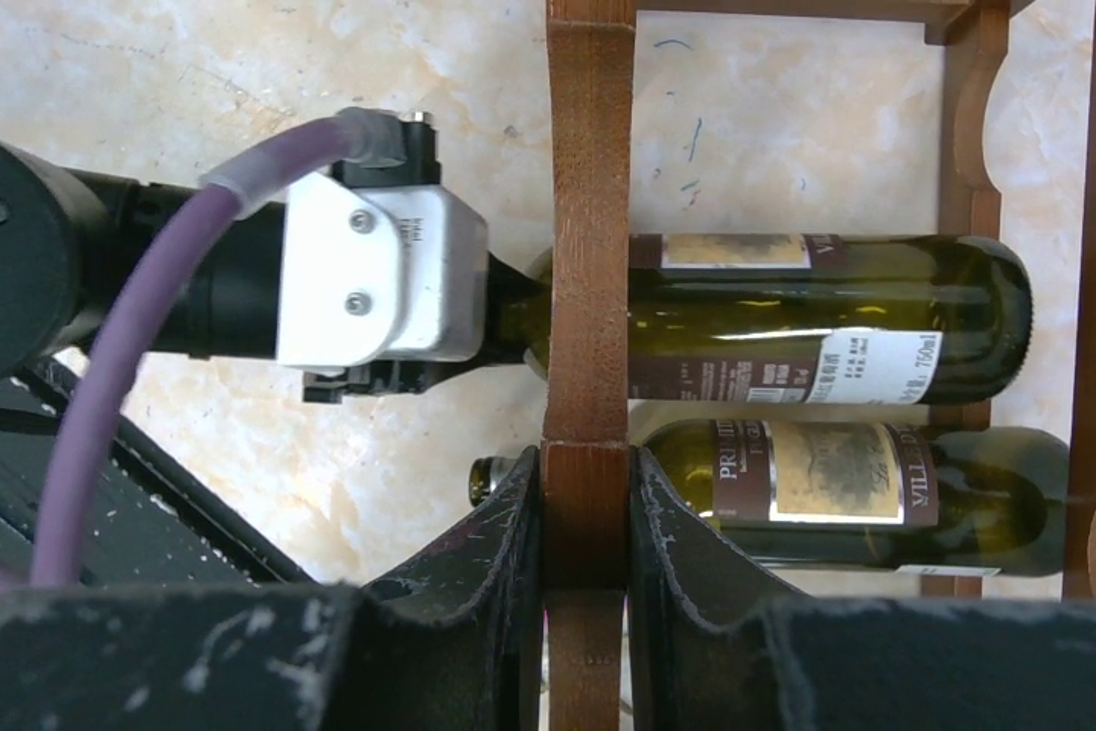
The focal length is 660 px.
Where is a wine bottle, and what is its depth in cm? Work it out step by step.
Pixel: (842, 495)
Endpoints: (852, 567), (857, 424)
Size in pixels = sqrt((857 - 852)^2 + (567 - 424)^2) = 143 px
Real size: about 6.7 cm
Depth = focal length * real size / size in pixels = 660 * 6.7 / 143 = 30.9 cm
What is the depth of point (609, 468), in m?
0.114
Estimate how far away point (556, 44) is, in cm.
11.1
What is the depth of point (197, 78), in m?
0.358
